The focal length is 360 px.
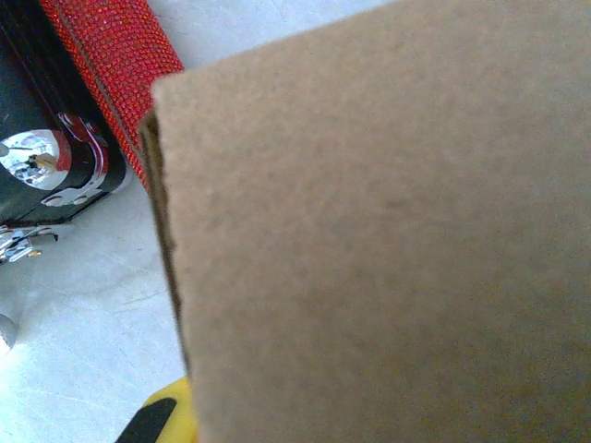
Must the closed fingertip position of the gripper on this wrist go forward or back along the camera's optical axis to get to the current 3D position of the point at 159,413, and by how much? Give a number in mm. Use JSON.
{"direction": "back", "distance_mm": 34}

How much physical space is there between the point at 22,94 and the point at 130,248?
0.083 meters

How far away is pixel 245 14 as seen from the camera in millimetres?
169

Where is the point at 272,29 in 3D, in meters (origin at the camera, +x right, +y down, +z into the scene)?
(-0.008, -0.090, 0.169)

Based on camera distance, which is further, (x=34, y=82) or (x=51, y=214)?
(x=51, y=214)

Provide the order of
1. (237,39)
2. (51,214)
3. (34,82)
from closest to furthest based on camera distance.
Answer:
(34,82) → (51,214) → (237,39)

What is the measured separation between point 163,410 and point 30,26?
0.151 m

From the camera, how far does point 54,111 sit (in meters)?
0.129

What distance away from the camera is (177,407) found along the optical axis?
0.061 metres

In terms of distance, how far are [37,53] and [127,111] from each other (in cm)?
3.8

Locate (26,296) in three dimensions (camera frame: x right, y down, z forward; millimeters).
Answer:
(-140, 39, 190)

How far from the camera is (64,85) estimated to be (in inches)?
5.53

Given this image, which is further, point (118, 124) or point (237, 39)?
point (237, 39)

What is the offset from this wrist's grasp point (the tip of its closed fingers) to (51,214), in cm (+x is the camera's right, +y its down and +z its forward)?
(-10.0, -3.9, 5.7)

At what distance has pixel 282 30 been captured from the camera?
0.552 feet

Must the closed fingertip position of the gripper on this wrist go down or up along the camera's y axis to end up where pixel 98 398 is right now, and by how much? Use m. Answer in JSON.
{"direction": "down", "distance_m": 0.057}

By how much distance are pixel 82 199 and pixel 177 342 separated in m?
0.082

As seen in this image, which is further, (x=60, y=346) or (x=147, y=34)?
(x=60, y=346)

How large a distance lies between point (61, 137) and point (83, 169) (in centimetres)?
1.4

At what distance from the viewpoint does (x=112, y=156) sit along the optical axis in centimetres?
15.0

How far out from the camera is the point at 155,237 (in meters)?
0.180

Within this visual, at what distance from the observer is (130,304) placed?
0.600ft

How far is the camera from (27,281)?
0.189 m

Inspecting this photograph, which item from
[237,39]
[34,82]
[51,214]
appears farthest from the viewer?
[237,39]

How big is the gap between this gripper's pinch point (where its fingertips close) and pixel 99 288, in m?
0.135

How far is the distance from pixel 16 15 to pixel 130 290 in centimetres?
12.3

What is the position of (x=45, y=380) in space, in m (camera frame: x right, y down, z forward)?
(-0.130, 0.084, 0.191)
